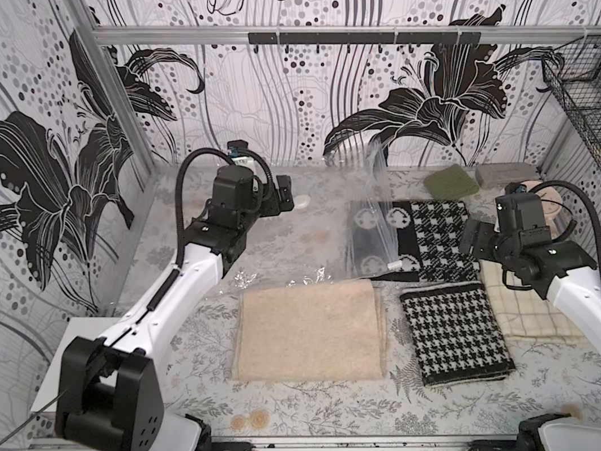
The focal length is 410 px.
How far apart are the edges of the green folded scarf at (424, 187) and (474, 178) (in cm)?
14.5
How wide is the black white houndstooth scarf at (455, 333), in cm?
19.2
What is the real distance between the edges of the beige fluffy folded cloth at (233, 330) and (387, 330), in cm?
33.0
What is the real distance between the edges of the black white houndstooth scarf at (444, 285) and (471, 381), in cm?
20.6
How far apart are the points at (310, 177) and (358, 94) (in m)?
0.278
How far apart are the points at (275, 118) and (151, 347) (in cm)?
80.1
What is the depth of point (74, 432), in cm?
43.7
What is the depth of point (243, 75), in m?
1.040
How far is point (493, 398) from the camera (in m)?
0.826
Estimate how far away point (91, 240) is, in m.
0.980
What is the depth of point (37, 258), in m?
0.794
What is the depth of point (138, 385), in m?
0.421
